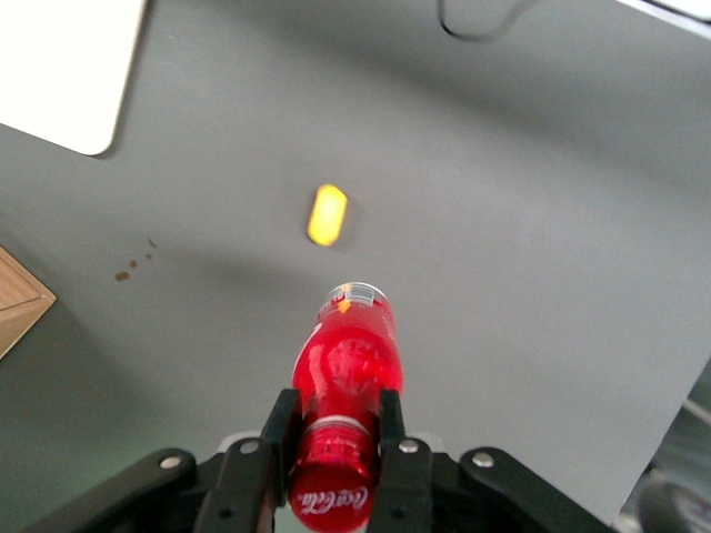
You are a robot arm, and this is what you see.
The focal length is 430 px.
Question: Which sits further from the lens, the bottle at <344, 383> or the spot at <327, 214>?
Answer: the spot at <327, 214>

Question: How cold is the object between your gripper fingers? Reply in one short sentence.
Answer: I can't tell its temperature from a photo.

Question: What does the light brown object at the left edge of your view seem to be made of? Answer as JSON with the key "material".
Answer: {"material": "wood"}

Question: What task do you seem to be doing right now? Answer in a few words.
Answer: Gripping or moving a red bottle.

